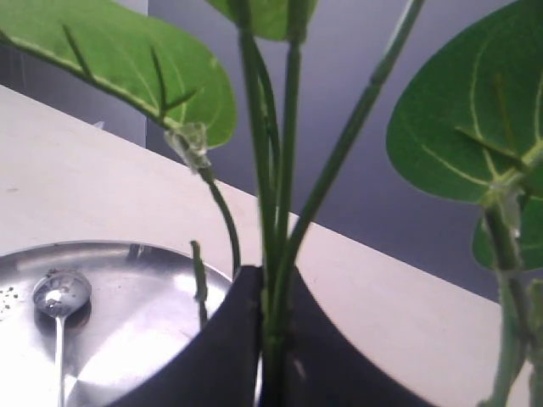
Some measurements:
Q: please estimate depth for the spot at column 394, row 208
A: 74 centimetres
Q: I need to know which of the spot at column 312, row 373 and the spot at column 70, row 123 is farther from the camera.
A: the spot at column 70, row 123
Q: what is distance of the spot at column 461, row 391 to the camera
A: 29 centimetres
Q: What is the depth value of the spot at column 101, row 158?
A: 49 centimetres
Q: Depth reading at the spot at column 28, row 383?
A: 24 centimetres
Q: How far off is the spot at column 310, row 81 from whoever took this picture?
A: 73 centimetres
